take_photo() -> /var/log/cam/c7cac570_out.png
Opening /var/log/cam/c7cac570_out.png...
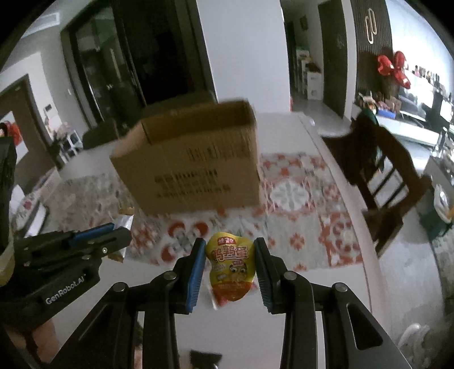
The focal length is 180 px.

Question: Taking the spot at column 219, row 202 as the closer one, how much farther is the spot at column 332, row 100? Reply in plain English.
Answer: The difference in camera distance, the spot at column 332, row 100 minus the spot at column 219, row 202, is 198.6 centimetres.

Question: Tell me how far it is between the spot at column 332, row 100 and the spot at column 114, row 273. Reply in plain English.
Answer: The distance separating the spot at column 332, row 100 and the spot at column 114, row 273 is roughly 332.9 centimetres.

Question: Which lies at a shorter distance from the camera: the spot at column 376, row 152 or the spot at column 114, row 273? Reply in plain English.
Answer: Comparing the spot at column 376, row 152 and the spot at column 114, row 273, the smaller distance from the camera belongs to the spot at column 114, row 273.

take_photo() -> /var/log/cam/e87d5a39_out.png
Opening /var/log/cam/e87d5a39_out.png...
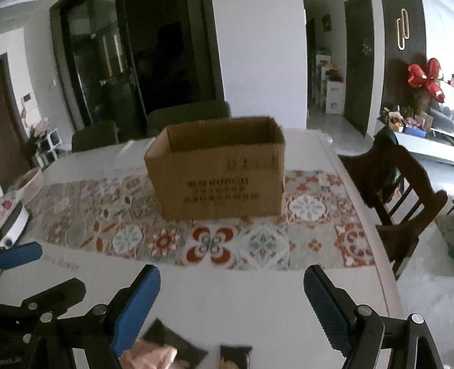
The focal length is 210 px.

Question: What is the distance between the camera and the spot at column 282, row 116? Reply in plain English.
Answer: Measured from the camera, the spot at column 282, row 116 is 144.4 centimetres away.

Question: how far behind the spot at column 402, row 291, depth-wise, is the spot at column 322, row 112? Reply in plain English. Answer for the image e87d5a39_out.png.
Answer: Depth-wise, the spot at column 322, row 112 exceeds the spot at column 402, row 291 by 252.4 centimetres.

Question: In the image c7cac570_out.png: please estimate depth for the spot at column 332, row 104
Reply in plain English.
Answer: The estimated depth of the spot at column 332, row 104 from the camera is 230.0 centimetres.

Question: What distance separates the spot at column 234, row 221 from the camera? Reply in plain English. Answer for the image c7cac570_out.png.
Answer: The camera depth at the spot at column 234, row 221 is 29.0 centimetres.

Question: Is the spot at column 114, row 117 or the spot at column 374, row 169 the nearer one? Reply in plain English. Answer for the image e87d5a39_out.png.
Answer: Of the spot at column 114, row 117 and the spot at column 374, row 169, the shallower in depth is the spot at column 374, row 169.

